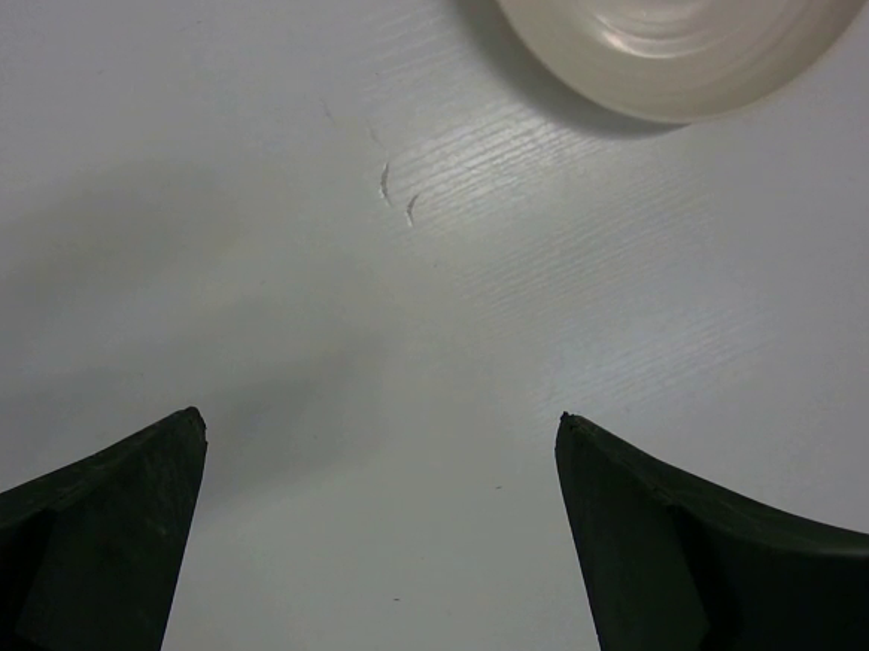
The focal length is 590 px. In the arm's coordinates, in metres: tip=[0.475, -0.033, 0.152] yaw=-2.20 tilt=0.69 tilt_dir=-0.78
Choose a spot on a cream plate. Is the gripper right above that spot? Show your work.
Cream plate: pixel (675, 60)
Where the gripper would land: (361, 343)
Gap right in the image ≈ 0.145 m
Gap up in the image ≈ 0.128 m
Image right, in the arm's axes = (cos(yaw), sin(yaw)) = (cos(-2.20), sin(-2.20)) = (-0.589, -0.808)
Image up, in the arm's axes = (-sin(yaw), cos(yaw)) = (0.808, -0.589)
Move = gap right × image right + gap up × image up = 0.145 × (-0.589, -0.808) + 0.128 × (0.808, -0.589) = (0.018, -0.193) m
Target = tip + move = (0.475, -0.033) + (0.018, -0.193) = (0.493, -0.226) m
Distance to move = √(0.018² + (-0.193)²) = 0.194 m
Lined up (within 0.02 m)? 0.194 ≥ 0.02, so no
